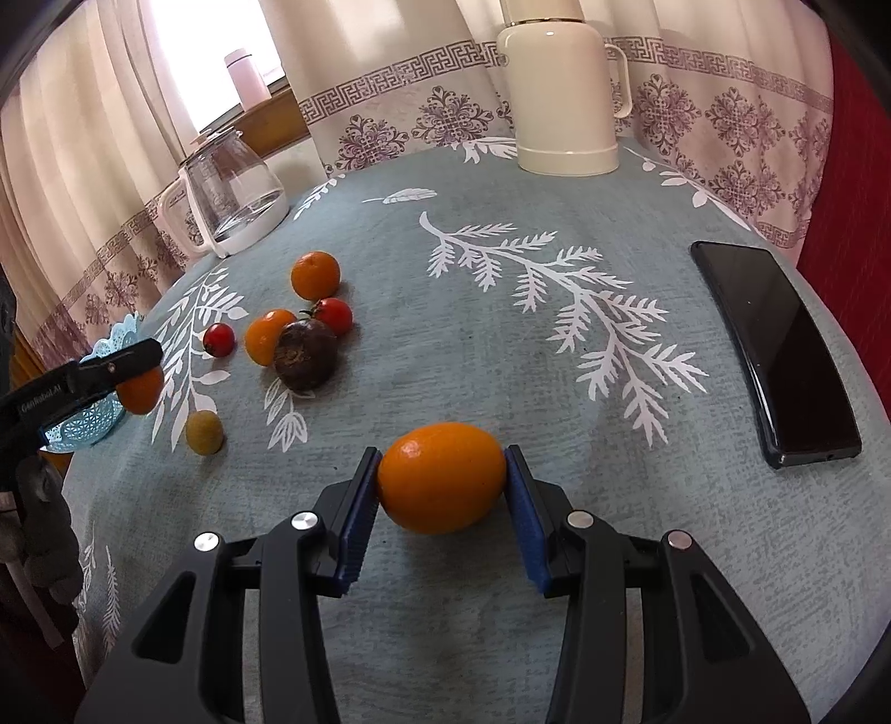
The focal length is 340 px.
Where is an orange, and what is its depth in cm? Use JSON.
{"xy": [440, 476], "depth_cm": 9.9}
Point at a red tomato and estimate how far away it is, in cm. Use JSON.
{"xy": [335, 312], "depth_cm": 20.8}
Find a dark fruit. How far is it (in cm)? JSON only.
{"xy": [304, 358], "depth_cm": 18.4}
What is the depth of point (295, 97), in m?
0.419
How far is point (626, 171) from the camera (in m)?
0.292
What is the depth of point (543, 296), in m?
0.192
